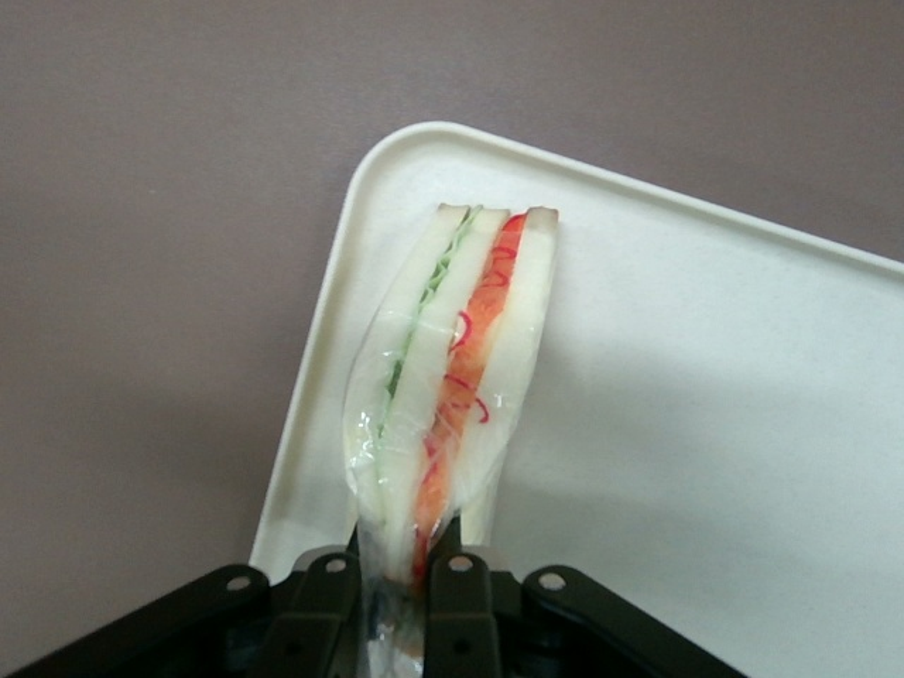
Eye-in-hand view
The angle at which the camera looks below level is 81°.
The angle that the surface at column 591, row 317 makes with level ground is 1°.
